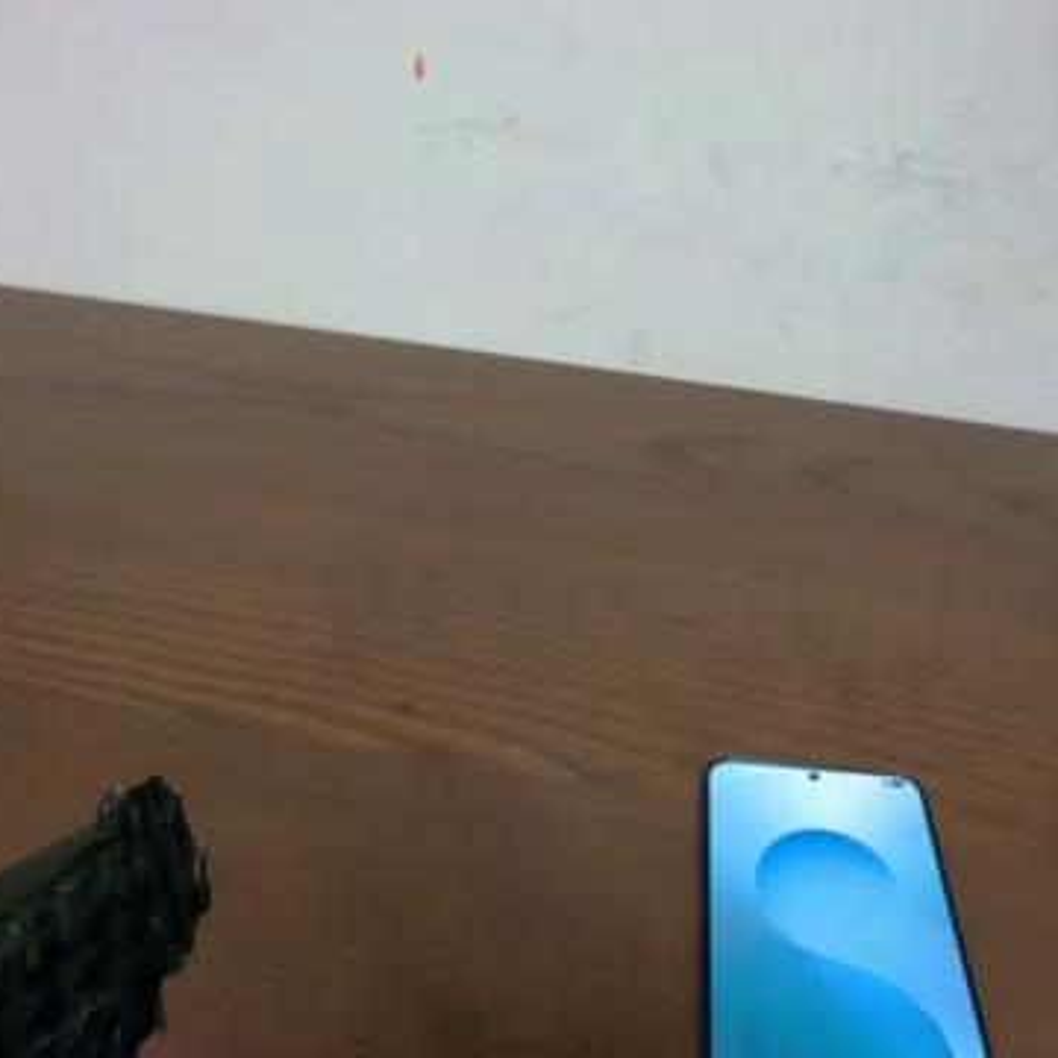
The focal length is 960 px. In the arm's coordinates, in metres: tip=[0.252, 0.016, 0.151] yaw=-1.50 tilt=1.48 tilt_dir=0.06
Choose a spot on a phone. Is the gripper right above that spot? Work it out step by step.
Phone: pixel (836, 980)
Going straight down, the gripper lands: below the picture
Offset right in the picture ≈ 0.071 m
Offset up in the picture ≈ 0.093 m
Picture right, in the arm's axes = (cos(yaw), sin(yaw)) = (cos(-1.50), sin(-1.50)) = (0.071, -0.997)
Picture up, in the arm's axes = (-sin(yaw), cos(yaw)) = (0.997, 0.071)
Move = offset right × picture right + offset up × picture up = 0.071 × (0.071, -0.997) + 0.093 × (0.997, 0.071) = (0.098, -0.064) m
New position = tip + move = (0.252, 0.016) + (0.098, -0.064) = (0.350, -0.048) m
Length of the move = √(0.098² + (-0.064)²) = 0.117 m
Lined up (within 0.02 m)? 0.117 ≥ 0.02, so no
